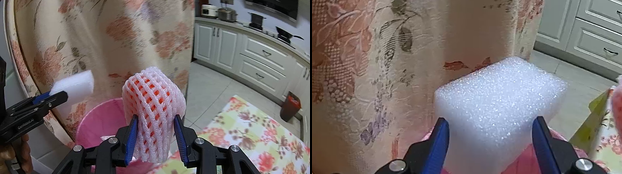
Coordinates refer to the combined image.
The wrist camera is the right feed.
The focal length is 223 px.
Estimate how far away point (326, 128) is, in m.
0.12
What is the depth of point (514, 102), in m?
0.13
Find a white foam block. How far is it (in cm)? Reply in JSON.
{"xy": [496, 109], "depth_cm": 12.0}
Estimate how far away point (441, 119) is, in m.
0.11
